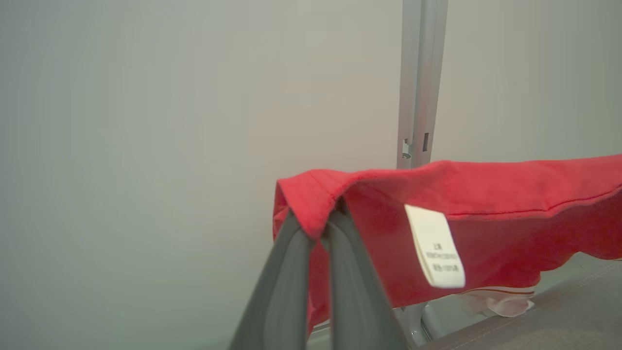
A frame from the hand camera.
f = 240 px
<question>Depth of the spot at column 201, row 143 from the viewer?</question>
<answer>0.258 m</answer>
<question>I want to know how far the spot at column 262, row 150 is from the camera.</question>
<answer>0.281 m</answer>
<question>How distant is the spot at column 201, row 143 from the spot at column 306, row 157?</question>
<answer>0.127 m</answer>
